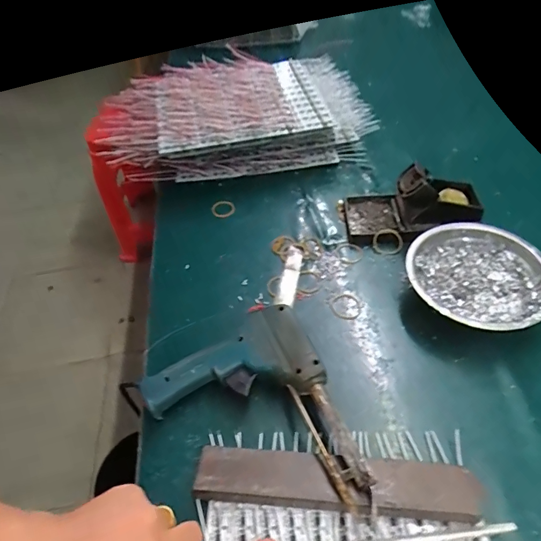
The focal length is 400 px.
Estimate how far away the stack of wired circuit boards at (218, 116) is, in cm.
54.5
